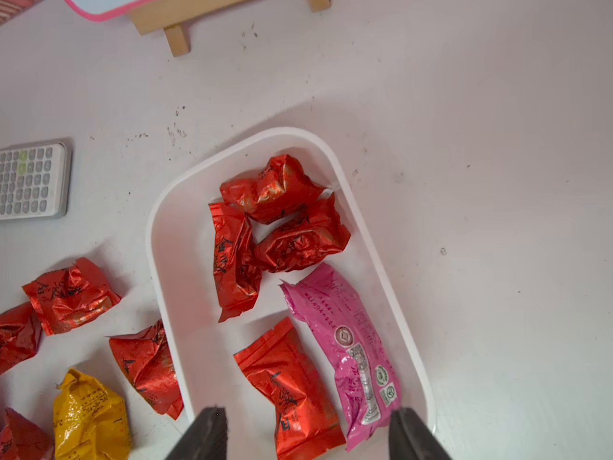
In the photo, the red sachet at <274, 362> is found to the left of the gripper.
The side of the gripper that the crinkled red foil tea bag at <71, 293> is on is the left.
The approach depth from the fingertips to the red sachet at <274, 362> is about 0.130 m.
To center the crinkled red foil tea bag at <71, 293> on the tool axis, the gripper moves 0.241 m left and 0.086 m down.
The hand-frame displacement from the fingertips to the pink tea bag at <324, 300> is 0.004 m right, 0.057 m down and 0.142 m forward.
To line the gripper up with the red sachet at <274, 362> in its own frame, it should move 0.036 m left and 0.106 m down.
